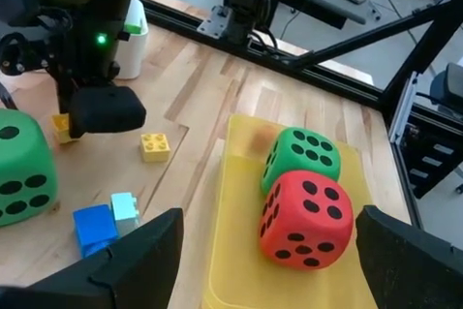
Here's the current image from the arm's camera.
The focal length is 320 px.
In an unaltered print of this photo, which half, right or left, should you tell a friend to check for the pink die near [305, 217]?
right
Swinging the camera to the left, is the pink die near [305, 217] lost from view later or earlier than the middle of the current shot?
earlier
